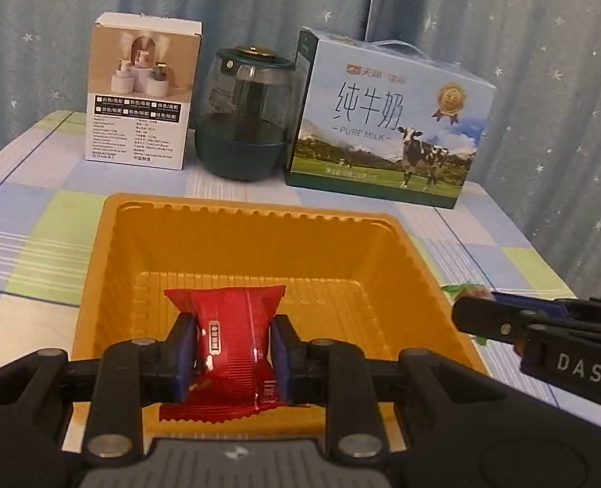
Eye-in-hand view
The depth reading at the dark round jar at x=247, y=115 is 506 mm.
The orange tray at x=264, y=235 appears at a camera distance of 384 mm.
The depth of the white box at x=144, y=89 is 477 mm.
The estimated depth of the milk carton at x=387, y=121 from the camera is 556 mm.
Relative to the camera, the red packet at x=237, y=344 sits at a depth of 136 mm.
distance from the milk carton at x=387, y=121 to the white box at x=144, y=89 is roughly 322 mm
